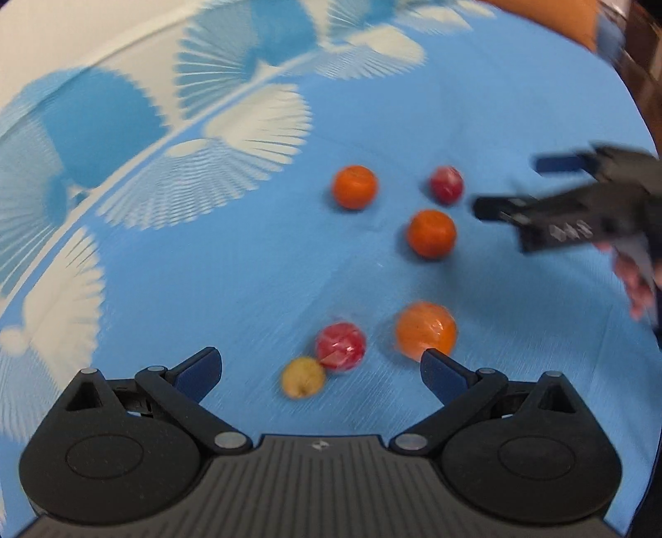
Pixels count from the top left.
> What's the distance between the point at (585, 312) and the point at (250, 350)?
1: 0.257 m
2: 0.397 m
1: 0.257 m
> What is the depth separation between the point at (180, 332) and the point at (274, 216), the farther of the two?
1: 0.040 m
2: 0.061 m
1: 0.040 m
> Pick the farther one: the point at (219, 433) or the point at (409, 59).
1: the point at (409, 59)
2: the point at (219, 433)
1: the point at (409, 59)
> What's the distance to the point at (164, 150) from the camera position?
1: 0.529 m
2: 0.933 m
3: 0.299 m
3: 0.299 m
